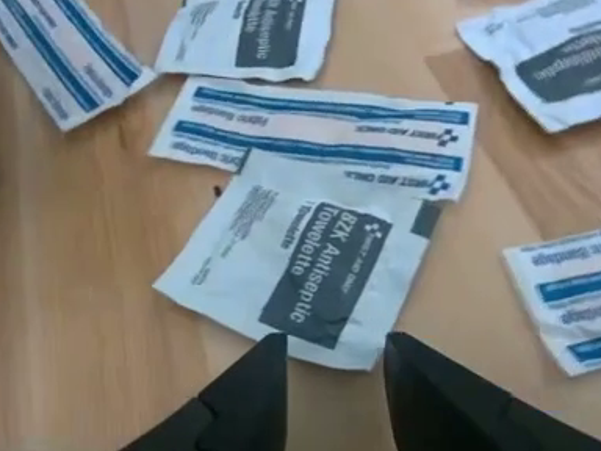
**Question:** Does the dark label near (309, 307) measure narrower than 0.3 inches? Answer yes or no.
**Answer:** No.

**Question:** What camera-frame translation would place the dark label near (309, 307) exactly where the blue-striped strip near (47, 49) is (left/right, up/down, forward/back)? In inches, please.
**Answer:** 3.7 inches left, then 3.5 inches up, then 2.2 inches forward.

